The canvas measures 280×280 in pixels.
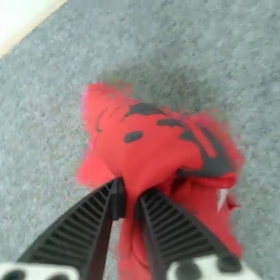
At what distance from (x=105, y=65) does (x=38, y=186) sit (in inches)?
6.35

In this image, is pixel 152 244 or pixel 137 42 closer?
pixel 152 244

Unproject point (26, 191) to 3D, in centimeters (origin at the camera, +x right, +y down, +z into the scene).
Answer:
(-12.9, 5.9, 30.5)

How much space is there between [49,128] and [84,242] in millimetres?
246

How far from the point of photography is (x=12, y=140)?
0.319 m

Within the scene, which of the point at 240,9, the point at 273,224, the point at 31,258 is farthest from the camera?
the point at 240,9

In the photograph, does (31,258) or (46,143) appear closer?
(31,258)

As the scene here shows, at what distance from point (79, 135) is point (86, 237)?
0.732 ft

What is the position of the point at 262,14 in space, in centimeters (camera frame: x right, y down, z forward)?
(13.5, -13.8, 29.0)

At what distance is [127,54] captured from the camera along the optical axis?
314 mm

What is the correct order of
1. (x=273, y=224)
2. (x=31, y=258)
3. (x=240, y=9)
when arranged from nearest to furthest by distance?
(x=31, y=258)
(x=273, y=224)
(x=240, y=9)

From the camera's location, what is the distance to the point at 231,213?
26.3 centimetres

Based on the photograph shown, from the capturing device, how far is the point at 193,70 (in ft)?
0.965

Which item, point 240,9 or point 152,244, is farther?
point 240,9

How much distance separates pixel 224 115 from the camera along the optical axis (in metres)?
0.279

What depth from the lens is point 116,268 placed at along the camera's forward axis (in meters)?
0.273

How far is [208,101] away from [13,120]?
9.10 inches

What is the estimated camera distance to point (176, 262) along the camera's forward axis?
0.079 m

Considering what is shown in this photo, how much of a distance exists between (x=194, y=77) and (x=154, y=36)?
0.071 m

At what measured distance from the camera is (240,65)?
0.285 m

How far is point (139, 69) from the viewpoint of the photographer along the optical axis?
30.8 centimetres

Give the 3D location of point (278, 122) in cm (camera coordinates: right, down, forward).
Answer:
(14.2, -1.8, 26.9)

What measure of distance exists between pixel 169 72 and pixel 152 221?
228 millimetres
